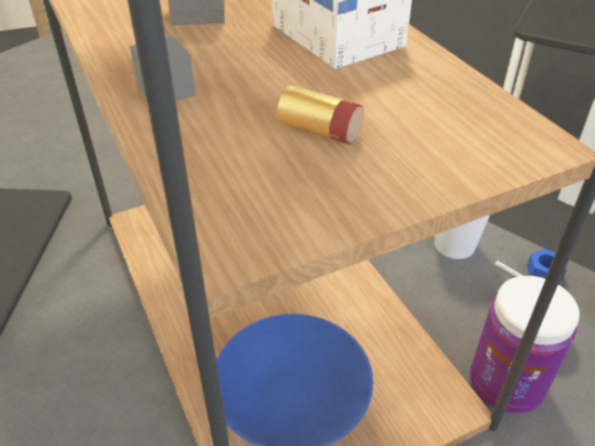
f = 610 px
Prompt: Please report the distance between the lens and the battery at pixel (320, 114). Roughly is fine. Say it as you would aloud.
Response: Thirty-eight centimetres

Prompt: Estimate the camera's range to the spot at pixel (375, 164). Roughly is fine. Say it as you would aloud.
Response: Thirty-eight centimetres

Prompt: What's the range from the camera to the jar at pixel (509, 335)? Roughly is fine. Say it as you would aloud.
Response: Fifty-five centimetres

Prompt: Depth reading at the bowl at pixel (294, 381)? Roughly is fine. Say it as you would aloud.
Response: Sixty-two centimetres

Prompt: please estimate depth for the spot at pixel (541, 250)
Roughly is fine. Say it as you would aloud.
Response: Seventy-five centimetres

